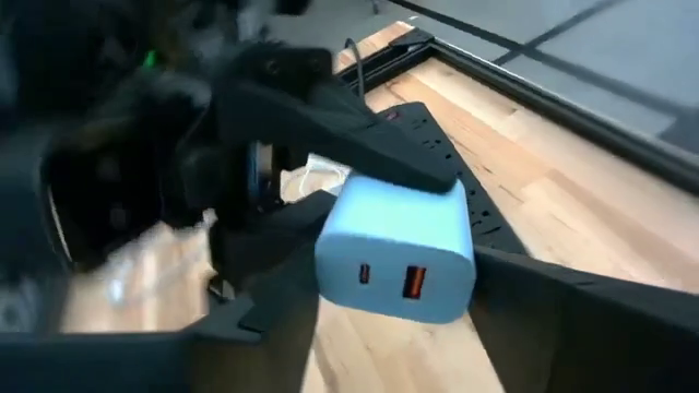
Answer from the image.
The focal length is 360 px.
Query: To grasp the white charger @ column 394, row 245, what opening width is needed (cm)? Leave out the unit.
Result: 4.0
